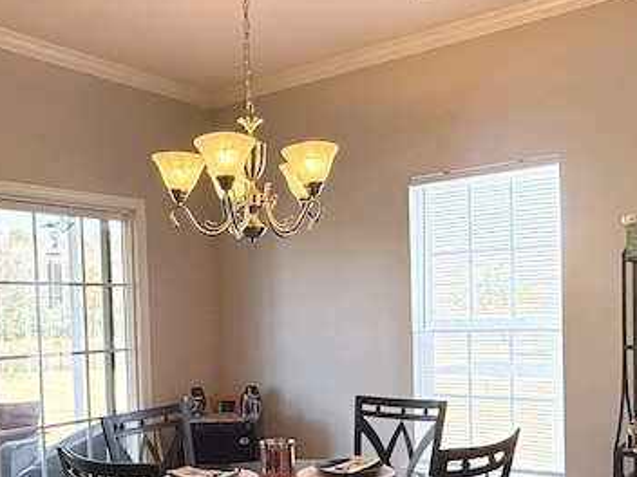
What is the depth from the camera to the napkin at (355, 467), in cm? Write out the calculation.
Edges: (327, 473), (378, 459)
Real size across the line of sight ≈ 21.1 cm
Size in pixels = √((378 − 327)² + (473 − 459)²) = 53 px
Focal length ≈ 690 px
Depth = focal length × real size / size in pixels = 690 × 21.1 / 53 = 274.7 cm
